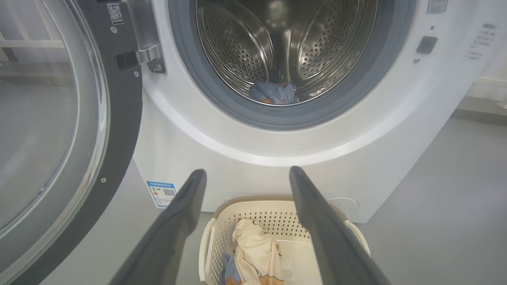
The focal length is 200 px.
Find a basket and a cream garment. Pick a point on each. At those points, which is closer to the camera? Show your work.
Basket: at (270, 210), depth ≈ 44.9 cm
Cream garment: at (258, 257), depth ≈ 37.0 cm
Comparison: 37.0 < 44.9
Answer: cream garment
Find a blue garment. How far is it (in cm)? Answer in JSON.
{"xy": [271, 91], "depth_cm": 47.5}
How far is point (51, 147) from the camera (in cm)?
19.7
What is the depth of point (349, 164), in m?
0.38
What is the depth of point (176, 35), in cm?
26.9
